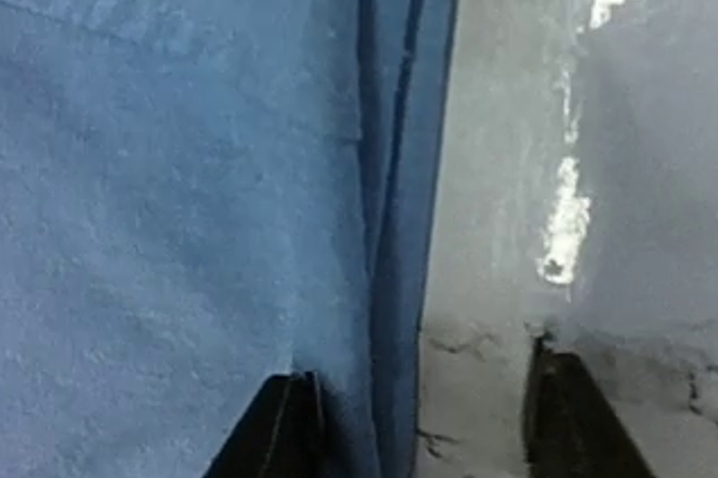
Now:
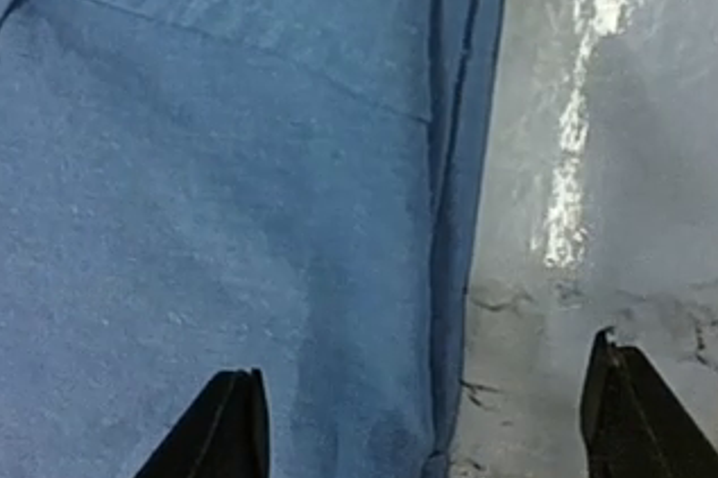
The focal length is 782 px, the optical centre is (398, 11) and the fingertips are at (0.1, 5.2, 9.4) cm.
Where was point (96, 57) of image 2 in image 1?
out of view
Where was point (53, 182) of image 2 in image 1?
out of view
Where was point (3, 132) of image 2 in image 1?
out of view
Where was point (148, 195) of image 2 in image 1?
[55, 221]
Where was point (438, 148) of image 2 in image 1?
[375, 169]
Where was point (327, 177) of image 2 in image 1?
[249, 202]
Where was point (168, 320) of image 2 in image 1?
[85, 359]
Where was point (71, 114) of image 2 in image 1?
out of view
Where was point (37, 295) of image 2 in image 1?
out of view
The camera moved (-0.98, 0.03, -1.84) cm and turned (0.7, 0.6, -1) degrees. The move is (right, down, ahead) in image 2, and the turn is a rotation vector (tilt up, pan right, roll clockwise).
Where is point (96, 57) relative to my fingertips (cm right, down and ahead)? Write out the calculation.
Same point in image 1: out of view, so can't triangulate
Depth ~ 12.6 cm
Right of the camera ~ -5.1 cm
Down from the camera ~ 0.8 cm
Offset = (right, down, depth) - fingertips = (-5.1, 0.8, 12.6) - (0.1, 5.2, 9.4) = (-5.2, -4.4, 3.2) cm
Between the fingers? no
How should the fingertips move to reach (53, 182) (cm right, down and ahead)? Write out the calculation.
Same point in image 1: out of view, so can't triangulate
Depth ~ 12.4 cm
Right of the camera ~ -6.0 cm
Down from the camera ~ 3.0 cm
Offset = (right, down, depth) - fingertips = (-6.0, 3.0, 12.4) - (0.1, 5.2, 9.4) = (-6.1, -2.2, 3.0) cm
Between the fingers? no
